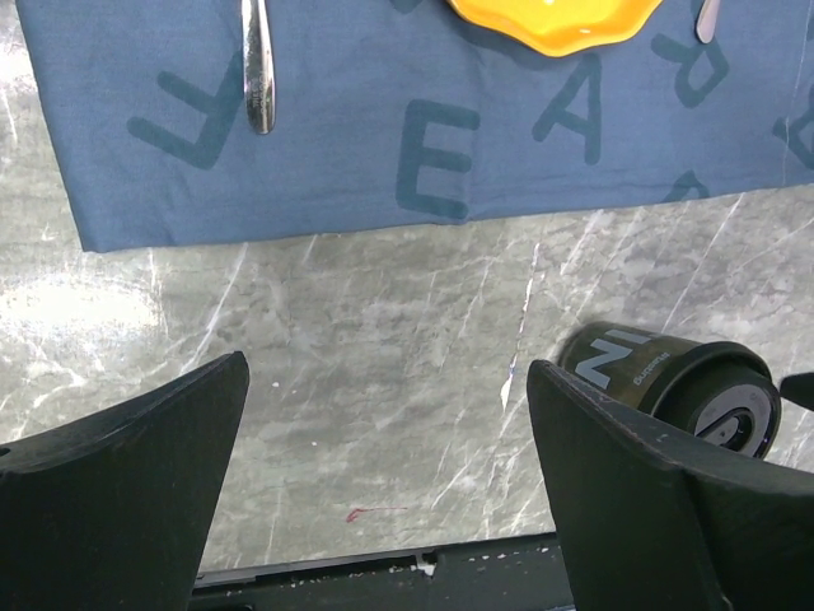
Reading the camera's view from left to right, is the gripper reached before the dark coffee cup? yes
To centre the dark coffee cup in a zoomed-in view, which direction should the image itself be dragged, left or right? left
